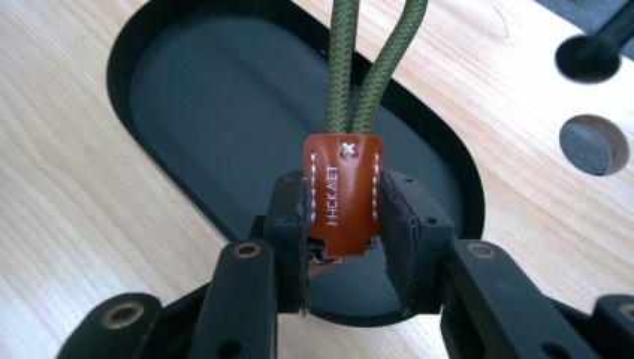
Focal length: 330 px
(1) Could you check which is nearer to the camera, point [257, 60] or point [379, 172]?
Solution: Point [379, 172]
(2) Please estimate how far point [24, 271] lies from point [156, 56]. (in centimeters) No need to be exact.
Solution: 19 centimetres
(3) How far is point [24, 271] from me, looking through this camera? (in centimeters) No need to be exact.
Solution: 23 centimetres
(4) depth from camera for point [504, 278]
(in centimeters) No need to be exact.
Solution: 6 centimetres
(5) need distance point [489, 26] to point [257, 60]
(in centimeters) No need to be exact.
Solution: 20 centimetres
